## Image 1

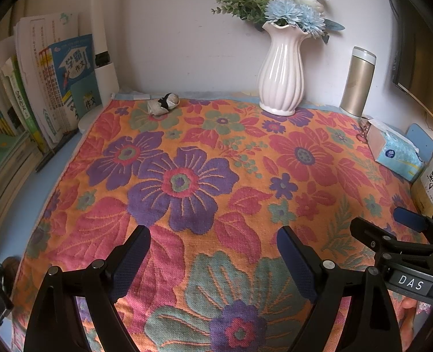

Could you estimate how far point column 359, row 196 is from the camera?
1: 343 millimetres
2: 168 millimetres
2
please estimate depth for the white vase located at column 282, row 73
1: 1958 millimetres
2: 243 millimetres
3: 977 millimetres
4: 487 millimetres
2
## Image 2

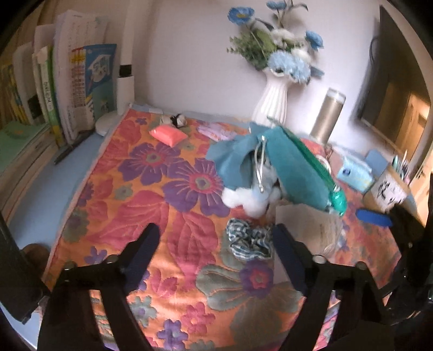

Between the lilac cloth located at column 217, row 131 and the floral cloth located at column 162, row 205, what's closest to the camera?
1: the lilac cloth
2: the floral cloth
2
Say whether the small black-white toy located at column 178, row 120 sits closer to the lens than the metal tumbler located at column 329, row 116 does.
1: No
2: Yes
2
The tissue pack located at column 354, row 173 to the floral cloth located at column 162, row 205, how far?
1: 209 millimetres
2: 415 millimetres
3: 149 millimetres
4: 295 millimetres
2
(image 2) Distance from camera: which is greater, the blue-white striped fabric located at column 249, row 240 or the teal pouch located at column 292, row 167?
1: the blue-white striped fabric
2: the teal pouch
2
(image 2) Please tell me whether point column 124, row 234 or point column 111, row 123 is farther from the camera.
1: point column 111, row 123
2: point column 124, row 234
1
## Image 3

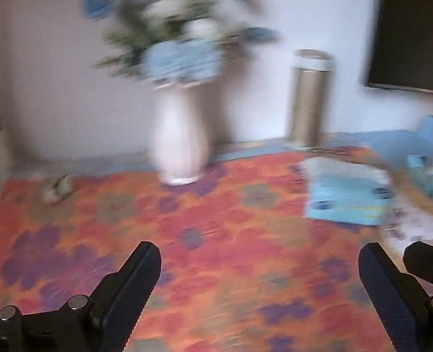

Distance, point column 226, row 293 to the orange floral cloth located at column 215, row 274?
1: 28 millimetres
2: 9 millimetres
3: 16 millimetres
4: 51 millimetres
1
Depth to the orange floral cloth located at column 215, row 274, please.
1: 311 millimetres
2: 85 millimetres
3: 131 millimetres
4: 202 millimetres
1
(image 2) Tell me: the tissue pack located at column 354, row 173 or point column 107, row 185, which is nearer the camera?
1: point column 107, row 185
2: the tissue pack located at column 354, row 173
1
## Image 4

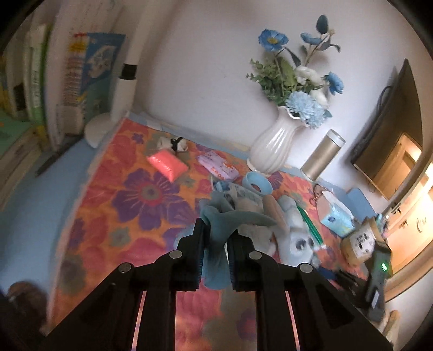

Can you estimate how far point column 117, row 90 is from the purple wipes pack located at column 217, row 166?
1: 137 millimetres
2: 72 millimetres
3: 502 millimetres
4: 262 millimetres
4
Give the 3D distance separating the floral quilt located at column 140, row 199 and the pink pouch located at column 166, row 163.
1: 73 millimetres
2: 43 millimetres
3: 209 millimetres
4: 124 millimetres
1
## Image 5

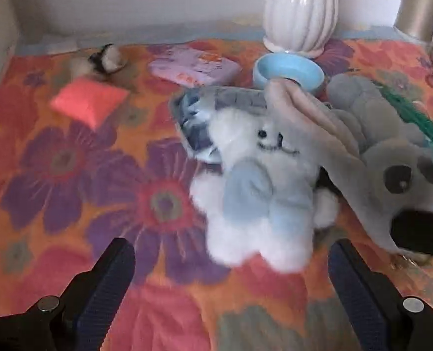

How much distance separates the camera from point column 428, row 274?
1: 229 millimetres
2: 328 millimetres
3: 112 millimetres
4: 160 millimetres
4
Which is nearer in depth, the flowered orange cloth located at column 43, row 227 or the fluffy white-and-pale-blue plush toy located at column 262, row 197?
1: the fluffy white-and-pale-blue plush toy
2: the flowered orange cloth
1
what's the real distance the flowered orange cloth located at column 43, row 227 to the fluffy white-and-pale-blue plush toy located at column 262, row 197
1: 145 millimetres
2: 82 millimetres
1
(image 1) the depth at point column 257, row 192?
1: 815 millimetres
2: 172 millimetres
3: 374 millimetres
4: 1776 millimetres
2
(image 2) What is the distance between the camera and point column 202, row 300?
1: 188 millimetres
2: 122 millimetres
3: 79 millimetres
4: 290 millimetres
2
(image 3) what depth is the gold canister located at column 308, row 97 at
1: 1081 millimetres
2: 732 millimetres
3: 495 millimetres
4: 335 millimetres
3
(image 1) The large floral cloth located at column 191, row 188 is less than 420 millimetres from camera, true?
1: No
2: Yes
2
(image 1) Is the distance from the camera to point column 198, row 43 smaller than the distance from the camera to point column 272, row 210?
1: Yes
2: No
2
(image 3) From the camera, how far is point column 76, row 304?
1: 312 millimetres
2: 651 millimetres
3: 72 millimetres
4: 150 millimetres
3
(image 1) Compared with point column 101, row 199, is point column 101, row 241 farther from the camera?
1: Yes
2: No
2
